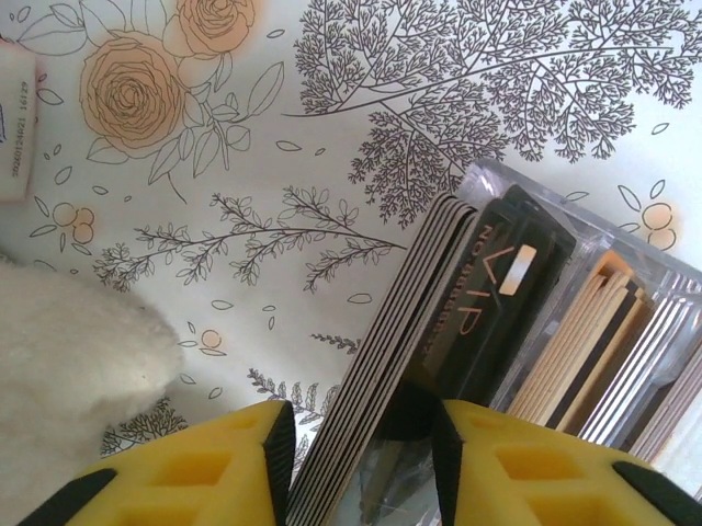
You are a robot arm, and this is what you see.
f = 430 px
Order pixel (681, 53) and pixel (550, 332) by distance to the camera: which is closest?
Pixel (550, 332).
Order pixel (427, 406) and pixel (78, 380) by distance to the camera: which is closest?
Pixel (427, 406).
Let me know the depth of pixel (658, 199). [mm]
142mm.
What's the camera depth reading for pixel (106, 104) (mm)?
152mm.
I'd like the distance from the camera to pixel (478, 115). [mm]
143mm.
